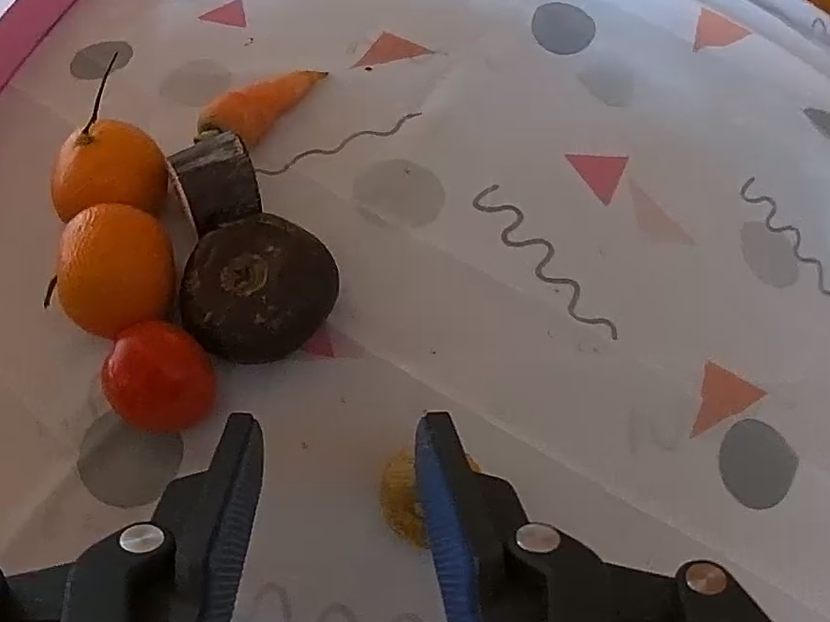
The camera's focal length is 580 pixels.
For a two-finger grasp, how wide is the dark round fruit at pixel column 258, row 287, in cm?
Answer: 4.3 centimetres
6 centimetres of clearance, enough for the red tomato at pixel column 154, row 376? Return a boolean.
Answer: true
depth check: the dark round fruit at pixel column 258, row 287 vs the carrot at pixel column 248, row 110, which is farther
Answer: the carrot
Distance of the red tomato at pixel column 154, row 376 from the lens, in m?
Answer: 0.139 metres
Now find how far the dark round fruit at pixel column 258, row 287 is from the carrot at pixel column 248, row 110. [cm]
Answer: 8.1 centimetres
